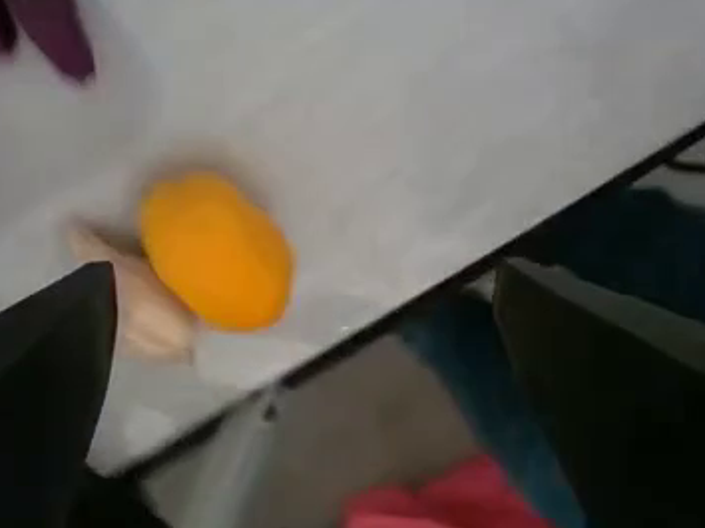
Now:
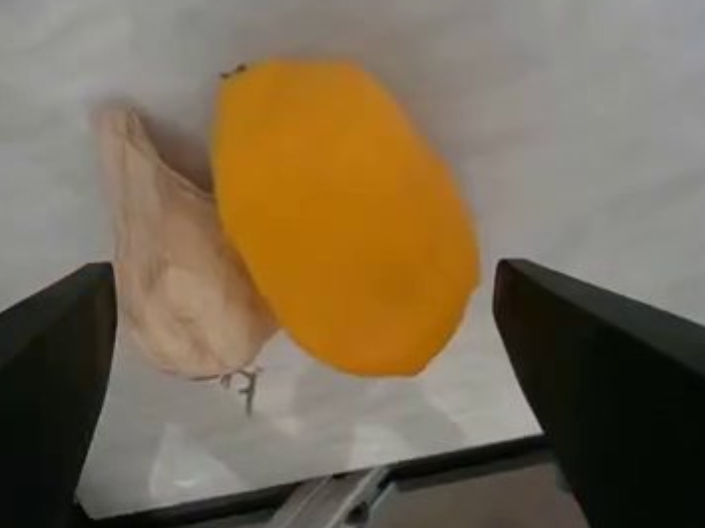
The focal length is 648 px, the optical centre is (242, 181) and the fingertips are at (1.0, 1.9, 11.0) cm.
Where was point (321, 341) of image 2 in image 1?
[221, 318]
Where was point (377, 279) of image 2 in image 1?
[241, 280]
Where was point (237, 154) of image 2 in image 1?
[156, 235]
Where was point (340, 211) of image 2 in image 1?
[219, 252]
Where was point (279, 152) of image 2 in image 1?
[183, 234]
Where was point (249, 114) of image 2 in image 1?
[158, 214]
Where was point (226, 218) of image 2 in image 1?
[156, 269]
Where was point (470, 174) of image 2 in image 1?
[283, 202]
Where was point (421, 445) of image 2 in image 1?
[296, 358]
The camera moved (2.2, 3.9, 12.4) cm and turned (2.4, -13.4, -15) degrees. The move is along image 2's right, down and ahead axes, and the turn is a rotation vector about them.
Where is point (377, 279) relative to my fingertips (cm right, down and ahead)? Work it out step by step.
Match in image 1: (241, 280)
Lens distortion: small
Without the rotation = (241, 280) rotated by (-2.4, 13.4, 15) degrees = (364, 327)
Disparity in y = 327 - 279 = 48 px
Pixels from centre = 327 - 181 = 146 px
Depth = (focal length × move down - pixels from centre × move ahead) / disparity = (648 × 3.9 - 146 × 12.4) / 48 = (2527.2 - 1810.4) / 48 = 716.8 / 48 = 14.9 cm
Right of the camera = (x - centre x) × depth / focal length = (377 - 242) × 14.9 / 648 = 3.1 cm
Down from the camera = (y - centre y) × depth / focal length = (279 - 181) × 14.9 / 648 = 2.3 cm
From the fingertips = (right, down, depth) - fingertips = (3.1, 2.3, 14.9) - (1.0, 1.9, 11.0) = (2.1, 0.4, 3.9) cm
Between the fingers? no
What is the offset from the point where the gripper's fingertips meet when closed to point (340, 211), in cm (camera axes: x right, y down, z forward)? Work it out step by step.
Match in image 1: (219, 252)
Lens distortion: small
Without the rotation = (219, 252) rotated by (-2.4, 13.4, 15) degrees = (349, 292)
Disparity in y = 292 - 211 = 81 px
Pixels from centre = 292 - 181 = 111 px
Depth = (focal length × move down - pixels from centre × move ahead) / disparity = (648 × 3.9 - 111 × 12.4) / 81 = (2527.2 - 1376.4) / 81 = 1150.8 / 81 = 14.2 cm
Right of the camera = (x - centre x) × depth / focal length = (340 - 242) × 14.2 / 648 = 2.1 cm
Down from the camera = (y - centre y) × depth / focal length = (211 - 181) × 14.2 / 648 = 0.7 cm
From the fingertips = (right, down, depth) - fingertips = (2.1, 0.7, 14.2) - (1.0, 1.9, 11.0) = (1.1, -1.2, 3.2) cm
Between the fingers? no
